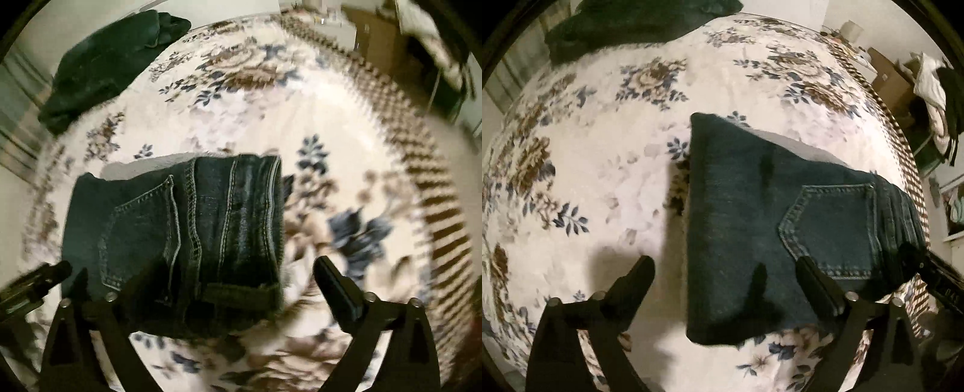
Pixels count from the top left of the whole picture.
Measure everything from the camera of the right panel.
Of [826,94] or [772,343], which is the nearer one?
[772,343]

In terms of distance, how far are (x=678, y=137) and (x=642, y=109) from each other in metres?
0.098

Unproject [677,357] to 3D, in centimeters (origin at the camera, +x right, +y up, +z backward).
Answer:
(-6.8, -21.8, -18.7)

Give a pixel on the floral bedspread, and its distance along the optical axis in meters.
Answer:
(603, 151), 0.243 meters

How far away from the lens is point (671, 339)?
0.194 m

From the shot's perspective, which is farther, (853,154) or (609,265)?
(853,154)

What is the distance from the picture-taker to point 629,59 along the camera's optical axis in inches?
11.63

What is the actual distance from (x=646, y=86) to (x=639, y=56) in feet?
0.415

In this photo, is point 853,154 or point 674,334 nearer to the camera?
point 674,334

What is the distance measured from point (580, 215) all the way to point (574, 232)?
0.103 feet

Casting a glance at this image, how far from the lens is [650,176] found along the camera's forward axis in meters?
0.241

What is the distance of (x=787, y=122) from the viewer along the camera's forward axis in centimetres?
29.1

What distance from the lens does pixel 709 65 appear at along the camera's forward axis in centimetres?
30.9

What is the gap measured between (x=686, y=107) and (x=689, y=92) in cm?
4.1

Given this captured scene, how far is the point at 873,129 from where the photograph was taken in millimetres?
332

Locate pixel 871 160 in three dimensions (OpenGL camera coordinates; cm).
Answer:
(31.7, 9.0, -29.8)

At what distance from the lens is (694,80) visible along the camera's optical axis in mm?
296

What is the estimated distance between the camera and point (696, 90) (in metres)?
0.290
